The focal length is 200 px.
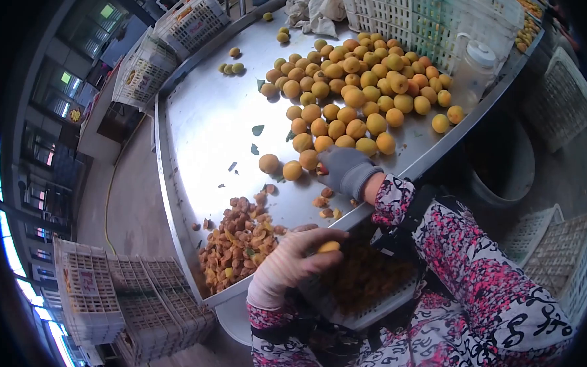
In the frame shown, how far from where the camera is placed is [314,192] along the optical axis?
436 millimetres

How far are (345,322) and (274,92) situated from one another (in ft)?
2.313

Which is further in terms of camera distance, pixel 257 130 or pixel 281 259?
pixel 257 130

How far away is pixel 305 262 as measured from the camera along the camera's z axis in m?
0.252

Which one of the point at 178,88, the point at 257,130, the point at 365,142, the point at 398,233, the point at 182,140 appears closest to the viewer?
the point at 398,233

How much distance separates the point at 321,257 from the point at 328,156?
161mm

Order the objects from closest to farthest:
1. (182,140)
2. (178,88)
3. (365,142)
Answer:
(365,142)
(182,140)
(178,88)

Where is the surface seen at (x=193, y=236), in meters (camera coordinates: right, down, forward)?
(-0.292, 0.151, 0.518)

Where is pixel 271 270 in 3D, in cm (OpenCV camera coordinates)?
(-3.1, 11.7, 25.5)

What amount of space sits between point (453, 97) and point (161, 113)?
3.457 feet

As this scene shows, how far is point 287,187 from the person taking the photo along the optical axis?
45.8 cm

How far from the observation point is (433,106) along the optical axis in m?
0.382

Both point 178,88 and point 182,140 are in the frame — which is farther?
point 178,88

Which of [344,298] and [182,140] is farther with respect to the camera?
[182,140]

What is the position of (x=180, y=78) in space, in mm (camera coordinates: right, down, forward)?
(-578, -522, 797)

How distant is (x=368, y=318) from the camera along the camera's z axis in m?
0.423

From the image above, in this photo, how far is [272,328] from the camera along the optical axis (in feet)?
0.815

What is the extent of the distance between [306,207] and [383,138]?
0.712ft

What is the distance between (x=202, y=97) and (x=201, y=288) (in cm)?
66.1

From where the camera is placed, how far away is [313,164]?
1.344ft

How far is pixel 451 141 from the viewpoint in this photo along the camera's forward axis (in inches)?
11.82

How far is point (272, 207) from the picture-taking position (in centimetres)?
45.9

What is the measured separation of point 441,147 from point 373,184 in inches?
7.05
